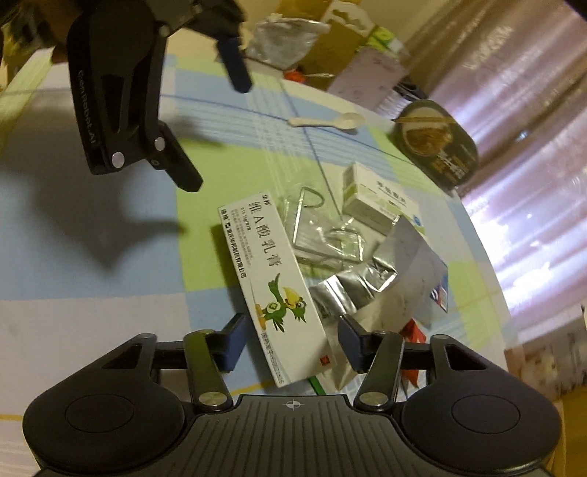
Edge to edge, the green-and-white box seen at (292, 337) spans 3.5 centimeters.
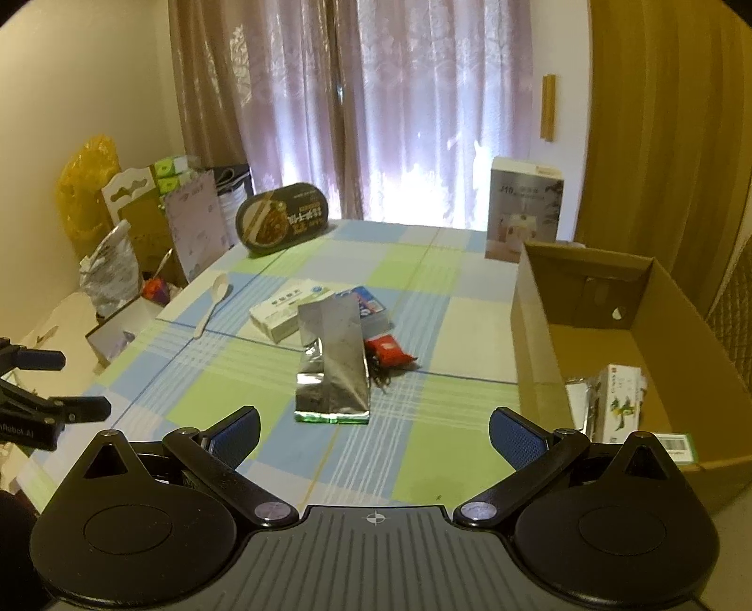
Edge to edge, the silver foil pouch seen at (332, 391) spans 7.5 centimeters.
